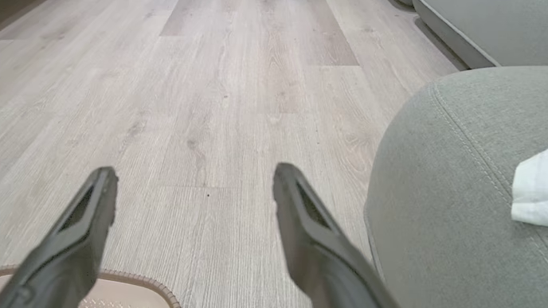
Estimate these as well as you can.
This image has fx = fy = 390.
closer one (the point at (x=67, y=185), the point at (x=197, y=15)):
The point at (x=67, y=185)
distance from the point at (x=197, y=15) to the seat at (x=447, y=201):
165 centimeters
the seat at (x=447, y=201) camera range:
42 centimeters
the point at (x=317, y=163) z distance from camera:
95 centimeters
